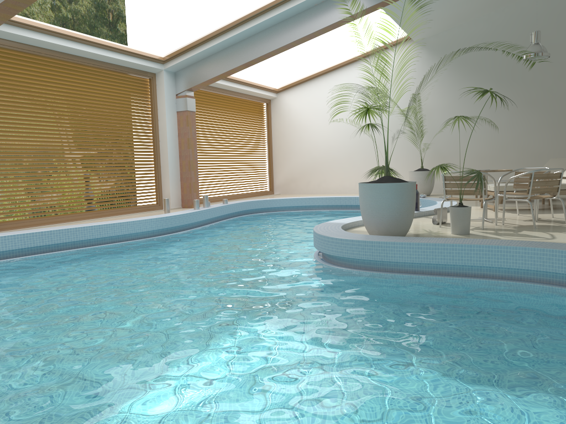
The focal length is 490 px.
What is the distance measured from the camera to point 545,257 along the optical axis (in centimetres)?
428

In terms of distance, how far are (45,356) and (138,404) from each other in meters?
1.01

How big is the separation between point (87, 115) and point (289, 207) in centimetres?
524

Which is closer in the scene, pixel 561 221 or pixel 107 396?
pixel 107 396

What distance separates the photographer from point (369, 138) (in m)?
14.2

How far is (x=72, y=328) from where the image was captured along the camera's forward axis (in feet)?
11.6

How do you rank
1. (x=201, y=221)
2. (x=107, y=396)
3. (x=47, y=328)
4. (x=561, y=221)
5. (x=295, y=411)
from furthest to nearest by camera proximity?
1. (x=201, y=221)
2. (x=561, y=221)
3. (x=47, y=328)
4. (x=107, y=396)
5. (x=295, y=411)

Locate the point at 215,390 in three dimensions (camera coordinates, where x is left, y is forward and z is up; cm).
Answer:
(34, 248, -90)

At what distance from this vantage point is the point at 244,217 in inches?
440

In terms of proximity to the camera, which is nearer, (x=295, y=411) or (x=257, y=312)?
(x=295, y=411)

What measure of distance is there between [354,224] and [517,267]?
2.60 metres

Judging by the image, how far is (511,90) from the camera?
1243 cm

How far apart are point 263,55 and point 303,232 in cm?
398

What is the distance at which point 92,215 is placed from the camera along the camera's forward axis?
30.4 ft

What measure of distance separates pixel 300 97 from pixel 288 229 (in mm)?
7330

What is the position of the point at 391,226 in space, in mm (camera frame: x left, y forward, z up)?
(-1208, 5479, -158)

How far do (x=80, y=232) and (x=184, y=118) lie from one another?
4.49m

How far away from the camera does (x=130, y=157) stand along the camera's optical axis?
10446 millimetres

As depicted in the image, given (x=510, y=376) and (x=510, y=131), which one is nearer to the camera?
(x=510, y=376)

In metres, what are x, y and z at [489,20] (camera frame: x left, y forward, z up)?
(-5.27, 12.51, 4.89)

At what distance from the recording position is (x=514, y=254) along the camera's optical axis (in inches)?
174

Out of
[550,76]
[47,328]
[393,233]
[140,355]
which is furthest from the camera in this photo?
[550,76]

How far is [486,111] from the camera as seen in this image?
41.8 feet
